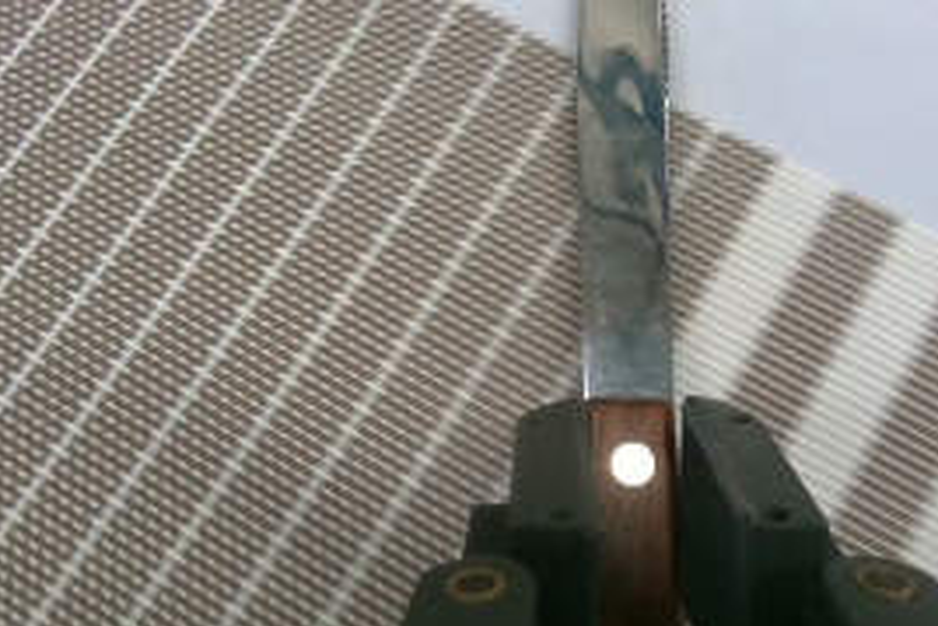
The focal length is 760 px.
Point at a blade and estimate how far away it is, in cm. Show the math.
Location: (621, 54)
Edges: (583, 200), (667, 198)
Size in the image = √((667 − 583)² + (200 − 198)²) = 84 px
True size ≈ 1.1 cm
Depth = focal length × true size / size in the image = 760 × 1.1 / 84 = 10.0 cm
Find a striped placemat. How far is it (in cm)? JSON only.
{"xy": [201, 250], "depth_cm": 12.5}
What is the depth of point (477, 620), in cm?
6.5
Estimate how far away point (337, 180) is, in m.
0.127
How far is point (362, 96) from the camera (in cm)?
13.1
